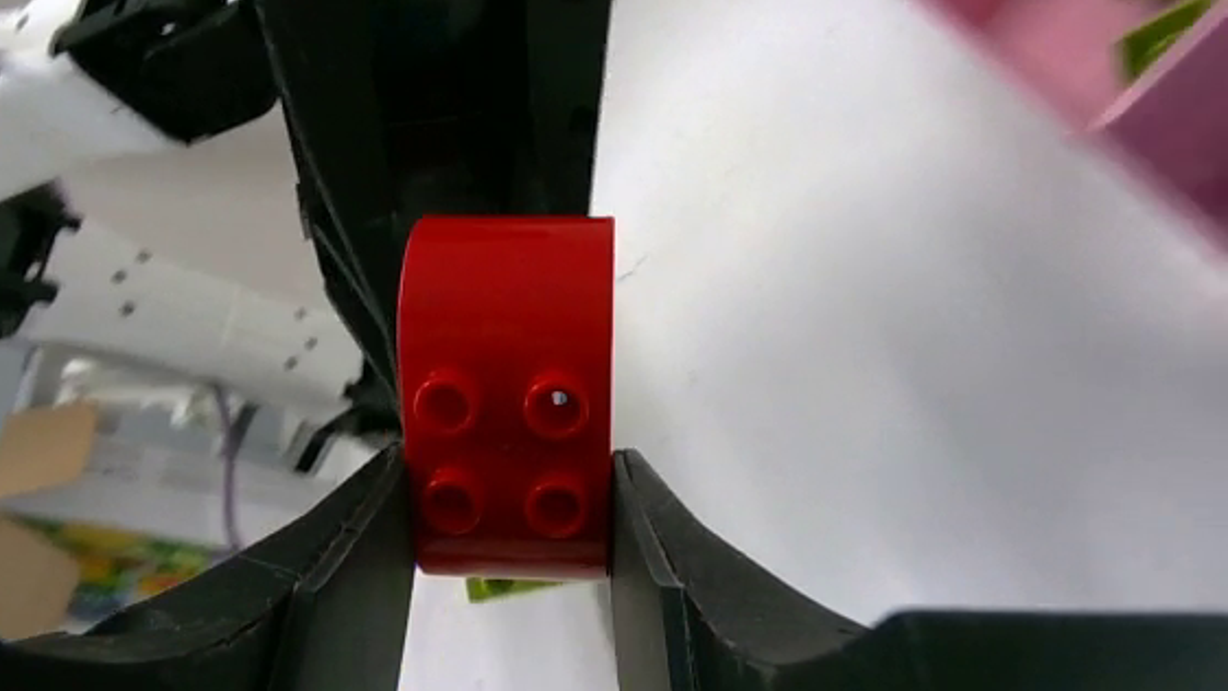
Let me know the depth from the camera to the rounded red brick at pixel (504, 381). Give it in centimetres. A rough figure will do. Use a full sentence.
The distance from the camera to the rounded red brick at pixel (504, 381) is 12 cm.
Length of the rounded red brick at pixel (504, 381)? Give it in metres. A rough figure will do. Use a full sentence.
The actual length of the rounded red brick at pixel (504, 381) is close to 0.06 m.
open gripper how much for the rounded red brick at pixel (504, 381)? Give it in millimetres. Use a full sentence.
The rounded red brick at pixel (504, 381) is approximately 31 mm in width.
